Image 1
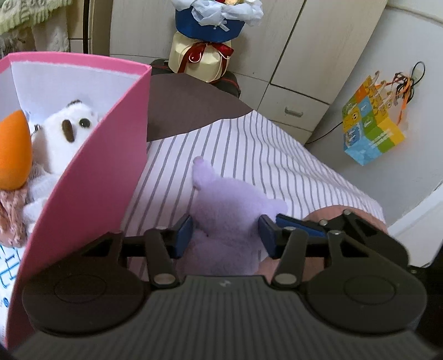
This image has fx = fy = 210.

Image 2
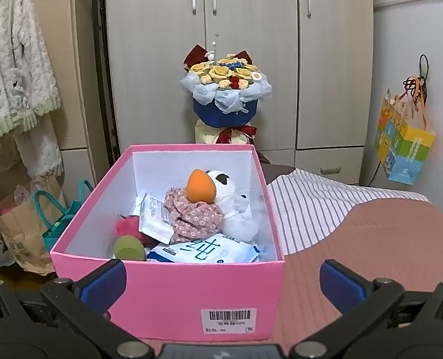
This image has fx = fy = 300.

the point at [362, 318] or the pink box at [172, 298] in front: The point at [362, 318].
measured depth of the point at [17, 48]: 815 mm.
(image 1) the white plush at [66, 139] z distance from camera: 117 mm.
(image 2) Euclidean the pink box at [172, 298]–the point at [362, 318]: 198 mm.
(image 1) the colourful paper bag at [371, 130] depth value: 469 mm.
